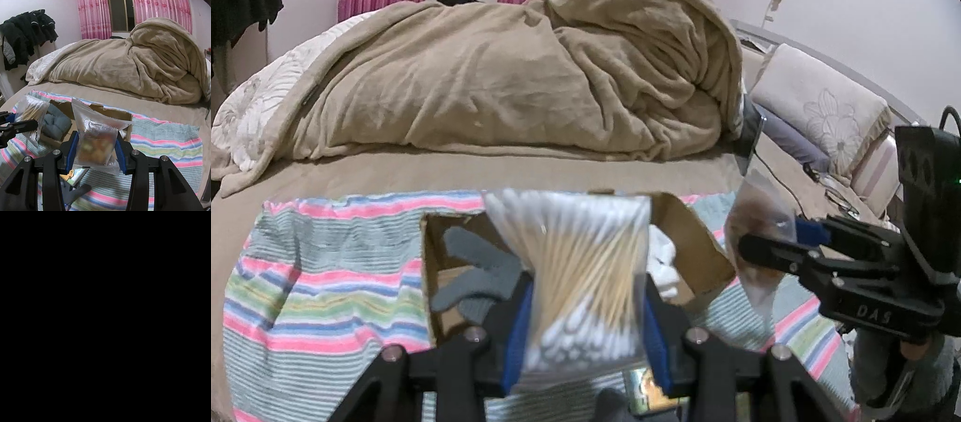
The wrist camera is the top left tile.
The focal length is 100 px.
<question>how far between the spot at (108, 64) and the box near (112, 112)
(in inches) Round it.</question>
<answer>11 in.</answer>
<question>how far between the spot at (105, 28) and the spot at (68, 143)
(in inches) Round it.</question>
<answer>115 in.</answer>
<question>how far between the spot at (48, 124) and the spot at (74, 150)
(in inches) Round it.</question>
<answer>7 in.</answer>
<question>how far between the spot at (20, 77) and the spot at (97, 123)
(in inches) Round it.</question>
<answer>79 in.</answer>
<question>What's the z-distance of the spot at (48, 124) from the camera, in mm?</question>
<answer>230 mm.</answer>
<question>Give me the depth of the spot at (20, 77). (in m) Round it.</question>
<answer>1.29 m.</answer>
